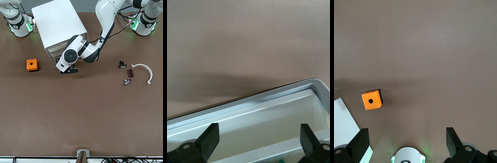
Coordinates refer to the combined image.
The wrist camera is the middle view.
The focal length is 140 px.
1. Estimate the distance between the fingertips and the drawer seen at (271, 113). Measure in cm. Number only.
4.2
